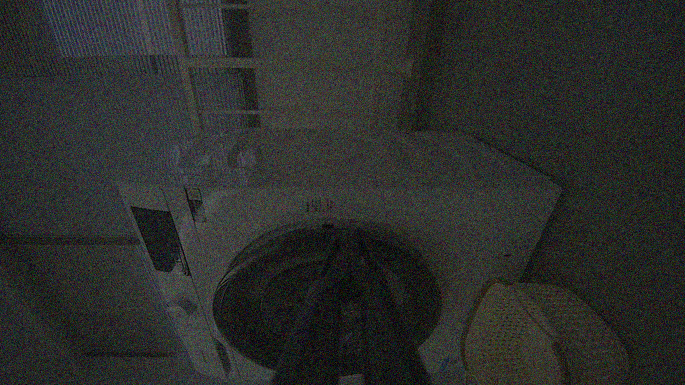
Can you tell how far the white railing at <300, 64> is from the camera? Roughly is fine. 102 cm
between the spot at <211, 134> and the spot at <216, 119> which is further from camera the spot at <216, 119>
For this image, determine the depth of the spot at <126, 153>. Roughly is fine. 126 cm
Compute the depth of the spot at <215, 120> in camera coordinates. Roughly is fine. 114 cm
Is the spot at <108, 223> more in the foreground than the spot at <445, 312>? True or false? false
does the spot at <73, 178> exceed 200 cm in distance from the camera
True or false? false
